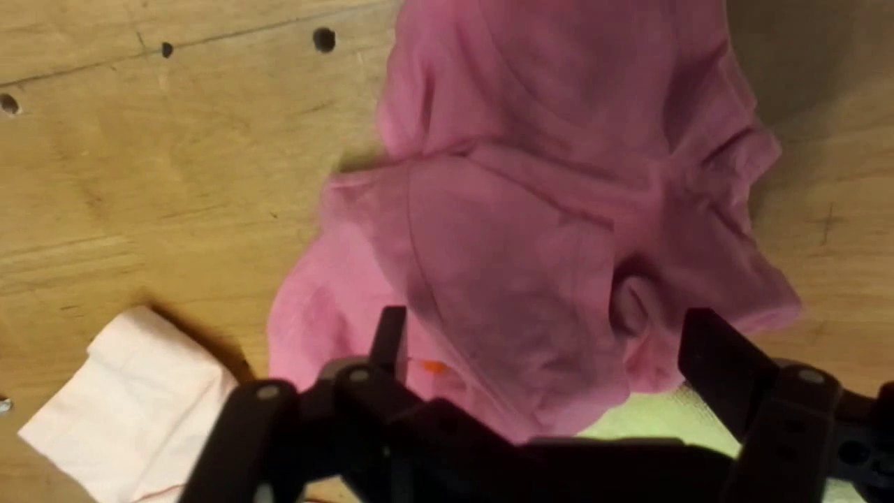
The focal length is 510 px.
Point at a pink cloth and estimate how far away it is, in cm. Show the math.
Position in the image: (545, 222)
Endpoints: (321, 220), (748, 220)
Size in the image = 748 - 321 = 427 px
Actual size ≈ 16.9 cm
Depth = focal length * actual size / size in the image = 510 * 16.9 / 427 = 20.2 cm
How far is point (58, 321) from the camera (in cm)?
29.7
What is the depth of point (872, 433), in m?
0.110
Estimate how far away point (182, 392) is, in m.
0.276
